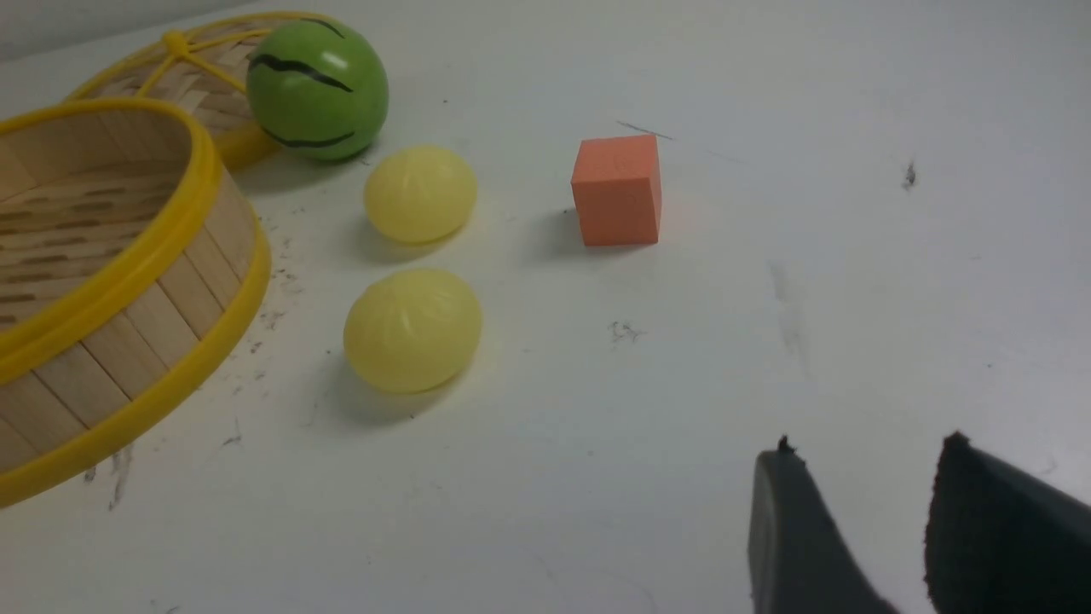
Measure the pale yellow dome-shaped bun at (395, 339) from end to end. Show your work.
Real size ≈ 5.4 cm
Edge pixels: (350, 362), (476, 299)
Size in the image = sqrt((476 - 350)^2 + (362 - 299)^2) = 141 px
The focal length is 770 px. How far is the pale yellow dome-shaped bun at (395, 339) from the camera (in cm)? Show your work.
Depth = focal length * real size / size in the image = 770 * 5.4 / 141 = 29.5 cm
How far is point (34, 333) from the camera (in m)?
0.279
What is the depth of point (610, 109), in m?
0.442
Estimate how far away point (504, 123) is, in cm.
45.3
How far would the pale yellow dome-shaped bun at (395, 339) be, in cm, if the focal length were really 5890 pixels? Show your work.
Depth = focal length * real size / size in the image = 5890 * 5.4 / 141 = 225.6 cm
